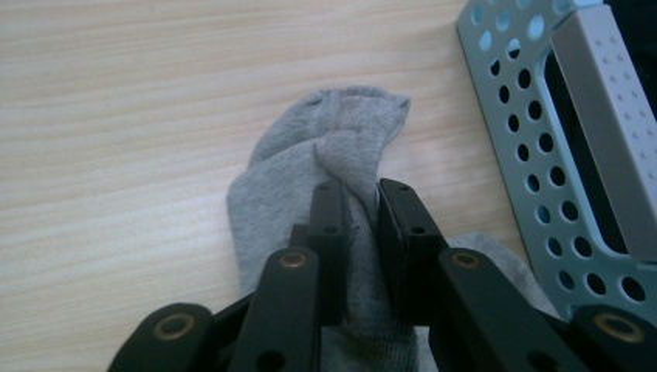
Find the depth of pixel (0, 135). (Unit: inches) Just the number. 6.0
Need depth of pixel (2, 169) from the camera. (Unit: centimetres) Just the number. 15.0
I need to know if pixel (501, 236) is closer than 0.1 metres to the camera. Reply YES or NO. NO.
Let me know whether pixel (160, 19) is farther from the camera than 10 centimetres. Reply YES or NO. YES.
